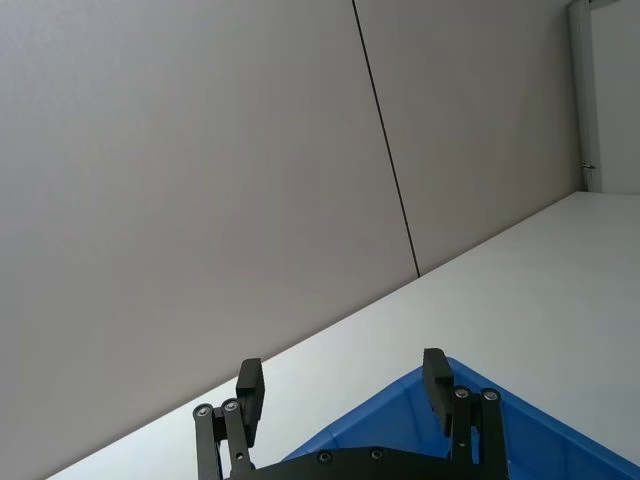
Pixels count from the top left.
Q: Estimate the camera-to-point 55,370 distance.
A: approximately 43.4cm
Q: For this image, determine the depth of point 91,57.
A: approximately 41.6cm
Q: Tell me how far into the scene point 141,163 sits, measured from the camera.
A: approximately 44.9cm
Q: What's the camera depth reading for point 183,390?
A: approximately 50.7cm
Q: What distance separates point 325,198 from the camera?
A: approximately 56.2cm
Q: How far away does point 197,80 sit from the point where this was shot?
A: approximately 46.5cm
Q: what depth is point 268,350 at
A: approximately 55.6cm
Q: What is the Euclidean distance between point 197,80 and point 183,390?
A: approximately 38.8cm
